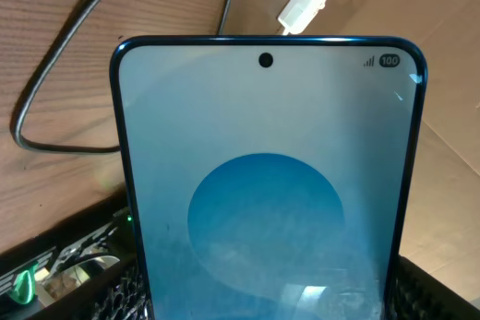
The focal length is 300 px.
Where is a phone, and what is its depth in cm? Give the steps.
Position in the image: (269, 121)
Edges: (127, 183), (408, 184)
Apparent size = √((408 − 127)² + (184 − 183)²) = 281 px
True size ≈ 7.2 cm
Depth = focal length × true size / apparent size = 300 × 7.2 / 281 = 7.7 cm
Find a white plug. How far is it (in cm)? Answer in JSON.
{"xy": [297, 19], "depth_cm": 38.7}
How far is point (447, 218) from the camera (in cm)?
79.6
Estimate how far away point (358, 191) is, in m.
0.077
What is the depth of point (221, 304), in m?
0.088
